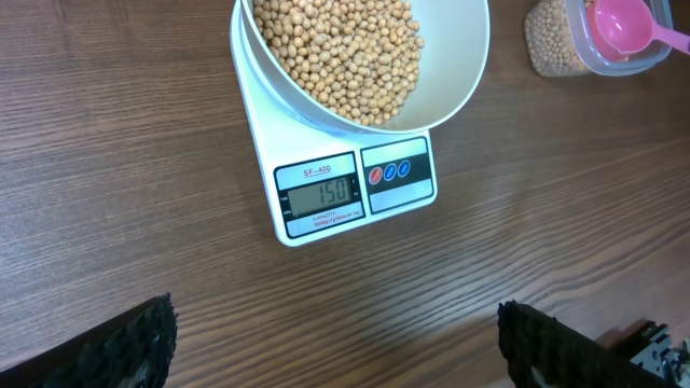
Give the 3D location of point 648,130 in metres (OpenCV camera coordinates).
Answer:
(0.430, -0.091, 0.493)

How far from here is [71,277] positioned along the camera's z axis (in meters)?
0.221

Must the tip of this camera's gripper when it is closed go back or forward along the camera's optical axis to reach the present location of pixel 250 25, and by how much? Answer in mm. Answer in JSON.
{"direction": "forward", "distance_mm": 76}

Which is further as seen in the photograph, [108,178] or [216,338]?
[216,338]

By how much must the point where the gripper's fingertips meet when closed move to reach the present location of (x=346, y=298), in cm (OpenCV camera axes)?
(0.1, 5.3, 20.0)

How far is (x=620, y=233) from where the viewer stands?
1.487 ft

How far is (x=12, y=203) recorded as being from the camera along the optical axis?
211 millimetres

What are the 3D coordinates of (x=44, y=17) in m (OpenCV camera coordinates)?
(-0.194, -0.114, 0.223)

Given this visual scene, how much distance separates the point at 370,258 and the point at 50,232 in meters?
0.227

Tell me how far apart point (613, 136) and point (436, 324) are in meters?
0.360

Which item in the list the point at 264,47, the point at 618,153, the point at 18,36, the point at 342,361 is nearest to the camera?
the point at 264,47

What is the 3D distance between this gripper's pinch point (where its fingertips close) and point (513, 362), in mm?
49

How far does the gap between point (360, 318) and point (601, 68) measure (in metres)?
0.335

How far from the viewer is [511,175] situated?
14.94 inches

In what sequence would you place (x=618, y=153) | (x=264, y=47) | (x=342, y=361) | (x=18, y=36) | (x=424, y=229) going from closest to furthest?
(x=264, y=47) < (x=18, y=36) < (x=342, y=361) < (x=424, y=229) < (x=618, y=153)

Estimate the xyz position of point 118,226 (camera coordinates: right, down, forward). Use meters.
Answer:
(-0.153, 0.021, 0.232)

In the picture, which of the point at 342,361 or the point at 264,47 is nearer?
the point at 264,47

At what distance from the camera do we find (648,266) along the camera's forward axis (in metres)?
0.475

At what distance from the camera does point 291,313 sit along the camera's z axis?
0.904 feet

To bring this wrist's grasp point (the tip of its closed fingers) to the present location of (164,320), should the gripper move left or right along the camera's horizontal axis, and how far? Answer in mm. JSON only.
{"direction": "left", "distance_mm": 45}

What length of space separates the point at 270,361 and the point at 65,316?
0.454ft

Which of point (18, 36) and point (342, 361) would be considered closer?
point (18, 36)

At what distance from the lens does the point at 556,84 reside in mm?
418

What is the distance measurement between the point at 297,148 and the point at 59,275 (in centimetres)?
17.3

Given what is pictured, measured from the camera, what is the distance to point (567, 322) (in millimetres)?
404

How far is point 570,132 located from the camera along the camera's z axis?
1.392 feet

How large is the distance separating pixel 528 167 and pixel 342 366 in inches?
11.39
